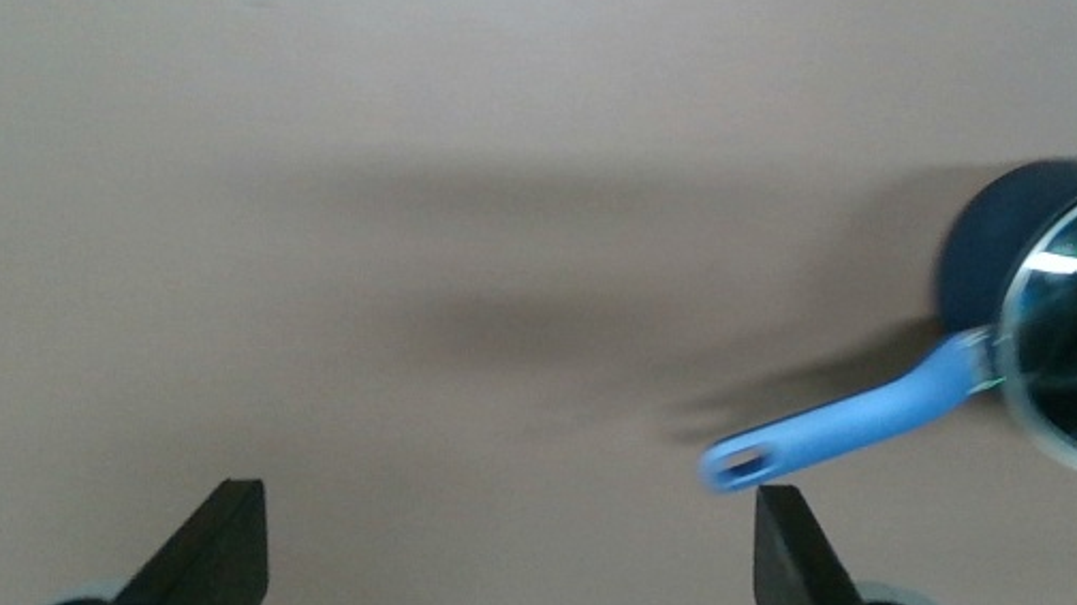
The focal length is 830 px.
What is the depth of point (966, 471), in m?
0.549
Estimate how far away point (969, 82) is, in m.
0.502
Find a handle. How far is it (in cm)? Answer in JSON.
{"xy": [795, 443], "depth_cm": 43.3}
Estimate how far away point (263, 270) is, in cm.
49.0
